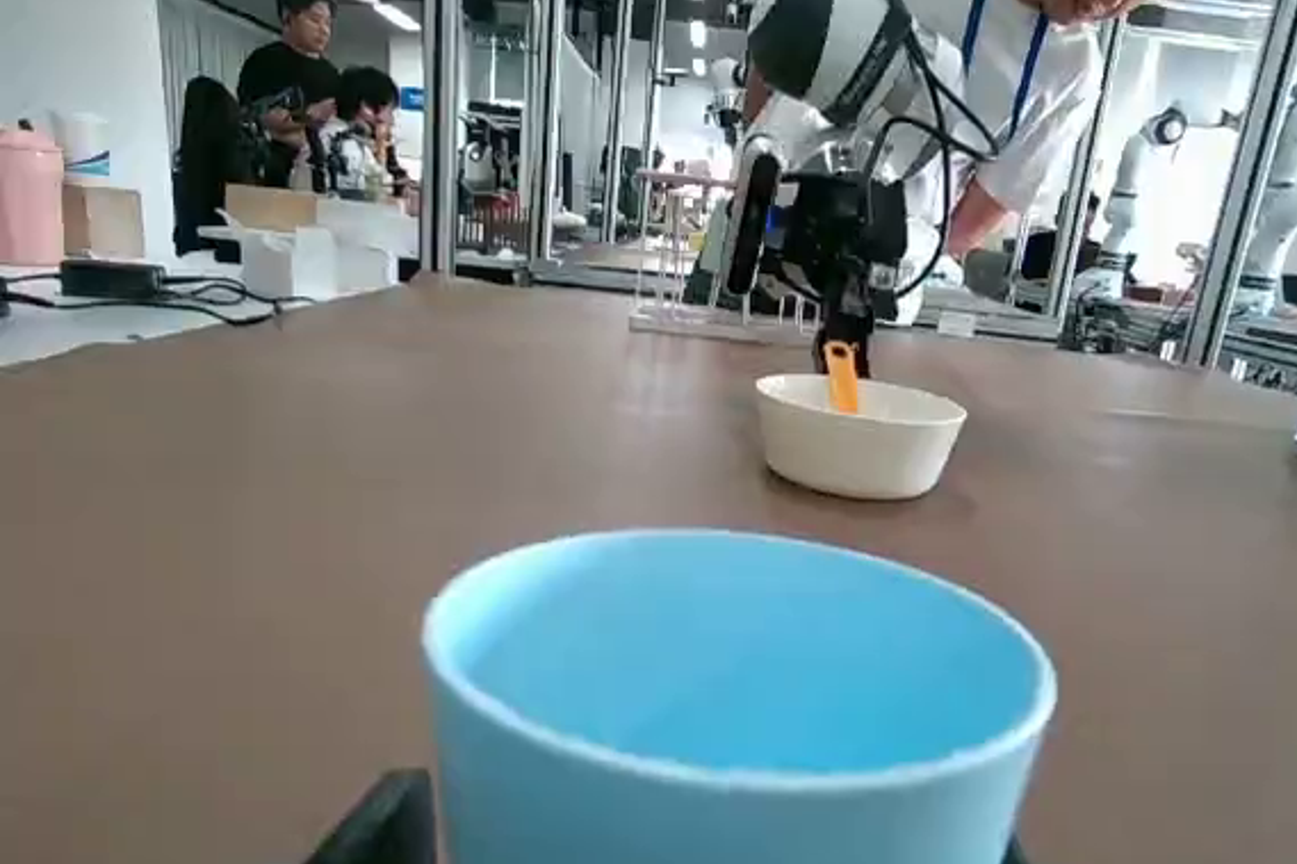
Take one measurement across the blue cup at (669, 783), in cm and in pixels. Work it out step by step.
Actual span: about 6.0 cm
Opposite edges: (441, 783), (1024, 783)
Span in the image = 1024 - 441 = 583 px
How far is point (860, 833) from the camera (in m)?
0.077
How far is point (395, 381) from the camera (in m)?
0.618
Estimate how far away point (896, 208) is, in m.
0.661
